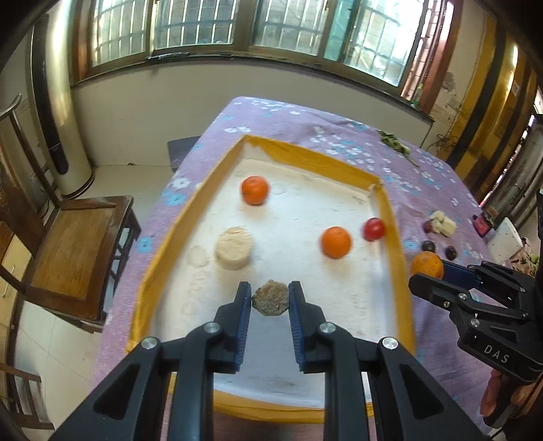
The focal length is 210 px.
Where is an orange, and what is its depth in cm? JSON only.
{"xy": [336, 242], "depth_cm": 20.9}
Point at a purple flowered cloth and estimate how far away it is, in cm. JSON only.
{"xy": [417, 192], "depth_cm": 37.8}
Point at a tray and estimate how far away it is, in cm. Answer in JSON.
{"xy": [360, 291], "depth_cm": 20.5}
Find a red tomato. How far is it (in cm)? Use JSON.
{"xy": [374, 228], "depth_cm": 24.0}
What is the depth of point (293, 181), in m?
0.298
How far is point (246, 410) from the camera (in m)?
0.096
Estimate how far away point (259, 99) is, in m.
0.544
